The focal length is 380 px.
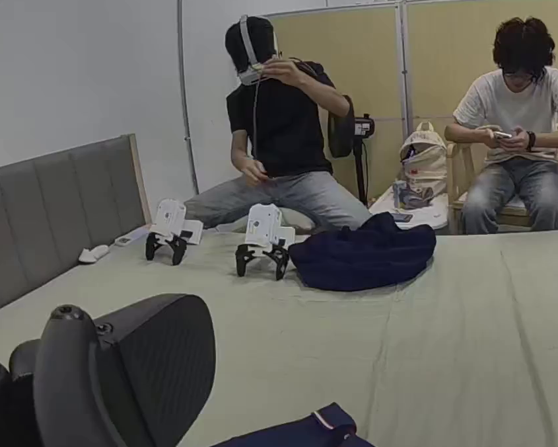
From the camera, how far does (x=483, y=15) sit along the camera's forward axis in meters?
1.548

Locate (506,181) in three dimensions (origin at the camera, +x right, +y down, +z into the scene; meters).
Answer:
(0.920, -0.140, 1.332)

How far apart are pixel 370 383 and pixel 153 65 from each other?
1610 mm

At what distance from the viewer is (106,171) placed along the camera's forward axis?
1437 millimetres

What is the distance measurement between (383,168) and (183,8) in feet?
4.675

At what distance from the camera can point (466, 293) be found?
81.4cm

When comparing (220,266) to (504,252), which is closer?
(504,252)

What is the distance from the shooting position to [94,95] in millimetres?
1405

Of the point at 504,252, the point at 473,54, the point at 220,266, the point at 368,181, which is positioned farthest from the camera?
the point at 368,181

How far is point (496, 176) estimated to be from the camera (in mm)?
1353

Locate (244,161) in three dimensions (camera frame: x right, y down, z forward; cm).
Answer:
(-13.8, -23.7, 148.6)

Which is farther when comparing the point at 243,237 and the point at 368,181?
the point at 368,181

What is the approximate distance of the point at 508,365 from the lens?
57.1cm

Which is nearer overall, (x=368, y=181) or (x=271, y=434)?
(x=271, y=434)

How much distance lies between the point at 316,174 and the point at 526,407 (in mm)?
1179

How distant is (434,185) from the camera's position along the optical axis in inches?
70.33

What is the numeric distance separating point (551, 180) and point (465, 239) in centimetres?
50.5

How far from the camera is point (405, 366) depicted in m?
0.659

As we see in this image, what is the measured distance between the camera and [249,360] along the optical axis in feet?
2.546

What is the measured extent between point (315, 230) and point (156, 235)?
57.0 centimetres

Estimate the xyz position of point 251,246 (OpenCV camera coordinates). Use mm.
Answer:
(-83, 68, 1130)

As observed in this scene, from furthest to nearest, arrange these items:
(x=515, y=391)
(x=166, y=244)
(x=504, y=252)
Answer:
(x=166, y=244) → (x=504, y=252) → (x=515, y=391)

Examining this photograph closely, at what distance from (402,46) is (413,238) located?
1.349 meters
